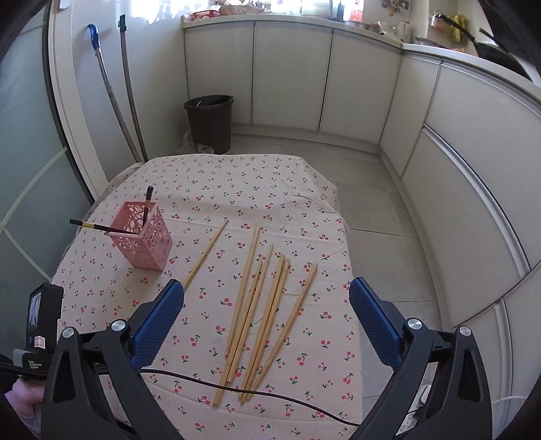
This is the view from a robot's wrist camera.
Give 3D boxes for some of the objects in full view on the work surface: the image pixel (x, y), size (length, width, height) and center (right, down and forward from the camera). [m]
1. pink plastic basket: [150, 249]; [0.091, 0.080, 0.089]; [-0.217, 0.030, 0.303] m

